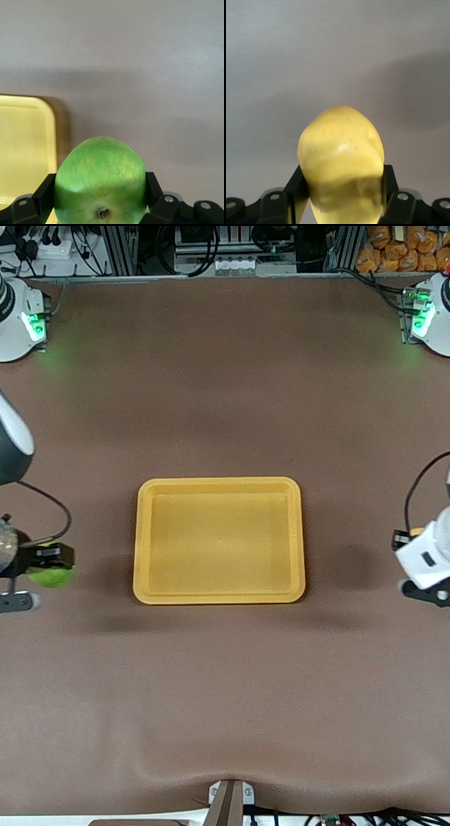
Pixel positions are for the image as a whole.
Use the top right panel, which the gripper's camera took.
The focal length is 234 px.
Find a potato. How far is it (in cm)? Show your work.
Position in the image: (341, 168)
Opposite edges: (308, 184), (384, 162)
Span in pixels = √((384 − 308)² + (184 − 162)²) = 79 px
Physical span ≈ 4.9 cm
Distance from the camera = focal length × physical span ÷ span in pixels = 234 × 4.9 ÷ 79 = 14.5 cm
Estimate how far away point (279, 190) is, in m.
0.12
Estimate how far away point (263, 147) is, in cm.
31.1
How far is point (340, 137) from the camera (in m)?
0.14
